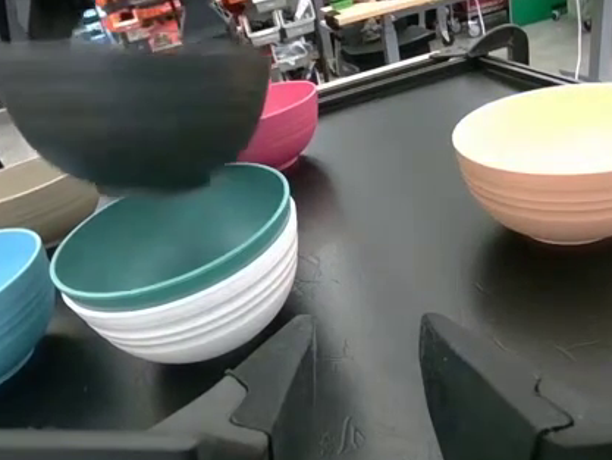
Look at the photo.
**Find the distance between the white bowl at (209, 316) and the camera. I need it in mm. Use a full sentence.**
The white bowl at (209, 316) has a depth from the camera of 251 millimeters.

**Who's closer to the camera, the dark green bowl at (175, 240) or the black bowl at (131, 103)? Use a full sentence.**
Of the dark green bowl at (175, 240) and the black bowl at (131, 103), the camera is closer to the black bowl.

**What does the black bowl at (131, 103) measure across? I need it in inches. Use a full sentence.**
The estimated width of the black bowl at (131, 103) is 2.7 inches.

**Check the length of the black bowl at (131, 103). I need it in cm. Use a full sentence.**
Tip to tip, the black bowl at (131, 103) measures about 11.5 centimeters.

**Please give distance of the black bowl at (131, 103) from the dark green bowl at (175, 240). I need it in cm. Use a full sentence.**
distance from the black bowl at (131, 103) to the dark green bowl at (175, 240) is roughly 16.3 centimeters

